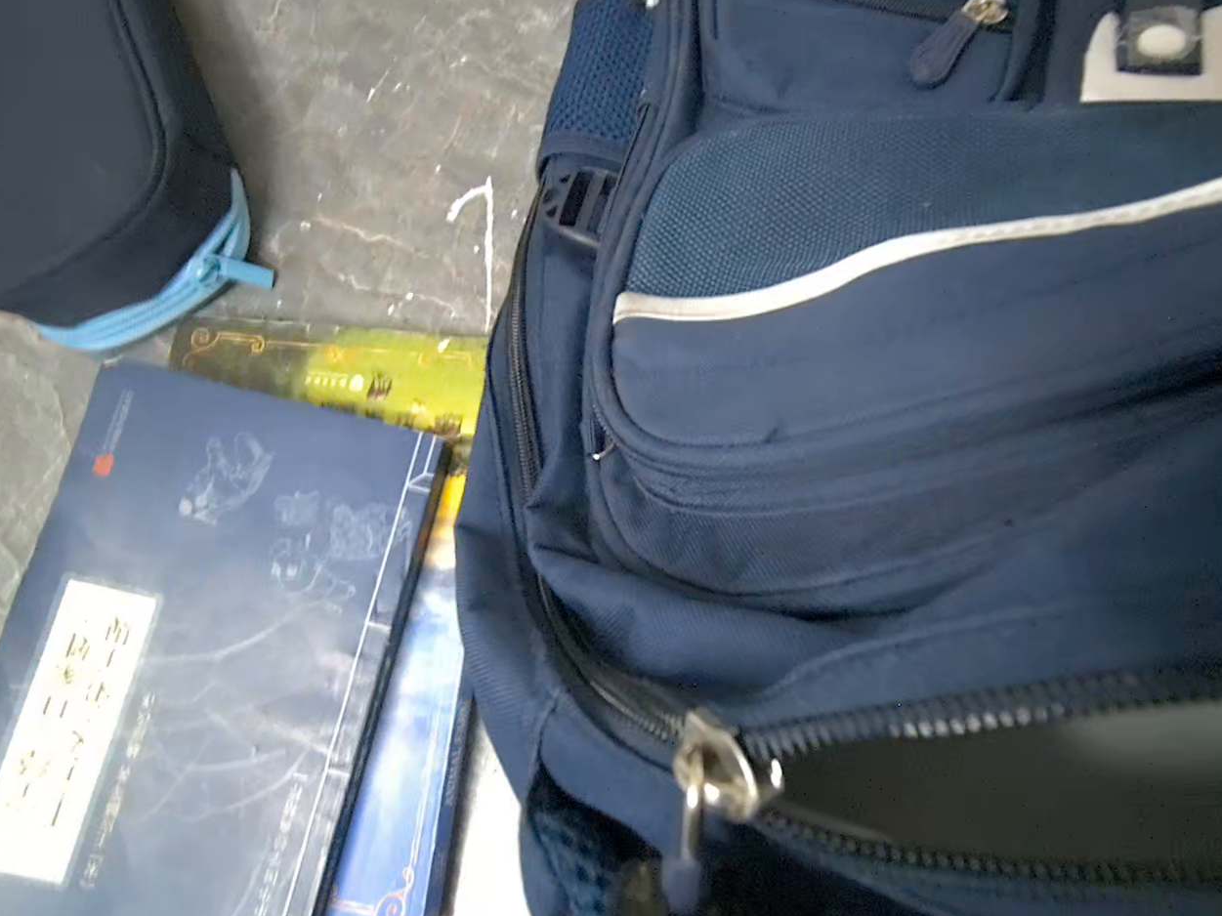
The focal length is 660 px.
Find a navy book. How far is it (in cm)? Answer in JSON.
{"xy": [139, 818], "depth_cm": 22.6}
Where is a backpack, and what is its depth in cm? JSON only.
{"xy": [887, 509], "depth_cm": 13.8}
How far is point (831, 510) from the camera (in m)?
0.143
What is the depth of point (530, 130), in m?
0.299
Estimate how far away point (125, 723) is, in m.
0.231
